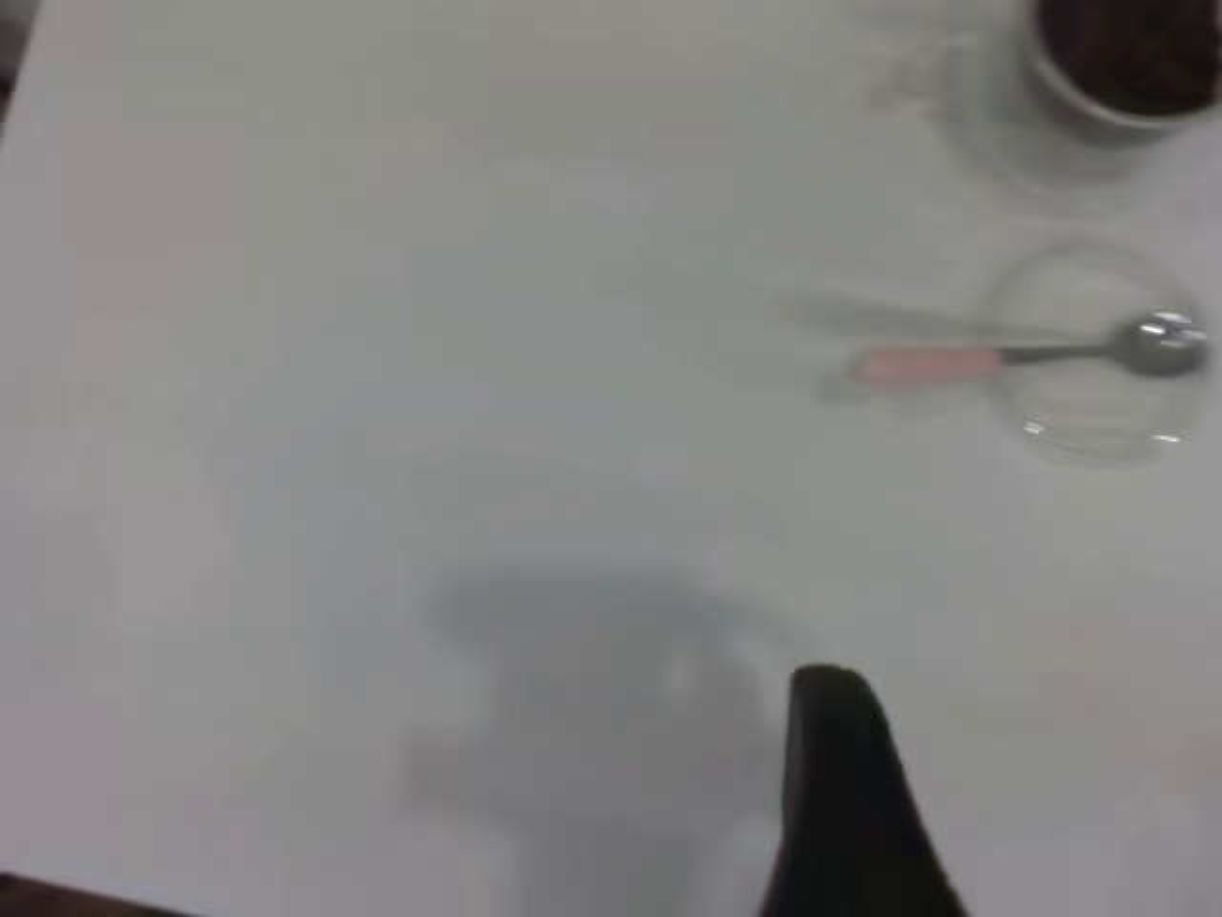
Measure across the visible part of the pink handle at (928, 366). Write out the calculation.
Physical span ≈ 5.6 cm
Endpoints: (854, 369), (1001, 365)
Span in pixels = √((1001 − 854)² + (369 − 365)²) = 147 px
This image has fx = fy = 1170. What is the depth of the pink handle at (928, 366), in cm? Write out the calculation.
Depth = focal length × physical span ÷ span in pixels = 1170 × 5.6 ÷ 147 = 44.6 cm
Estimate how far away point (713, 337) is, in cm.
46.4
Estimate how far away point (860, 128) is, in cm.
47.6
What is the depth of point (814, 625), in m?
0.445
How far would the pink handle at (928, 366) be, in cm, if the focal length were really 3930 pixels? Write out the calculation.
Depth = focal length × physical span ÷ span in pixels = 3930 × 5.6 ÷ 147 = 149.7 cm
